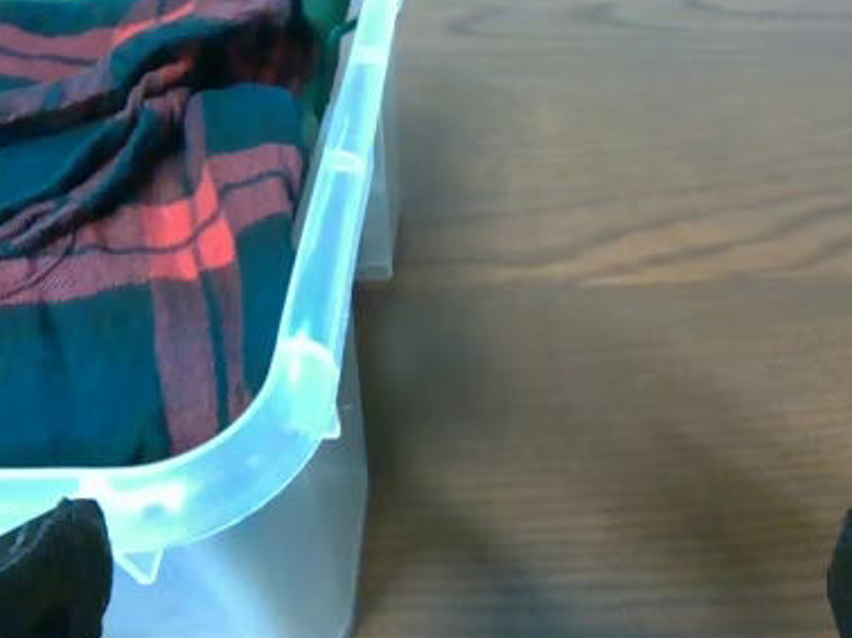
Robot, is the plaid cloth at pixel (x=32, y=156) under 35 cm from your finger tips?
yes
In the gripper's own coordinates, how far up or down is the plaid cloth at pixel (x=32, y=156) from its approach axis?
up 2.6 cm
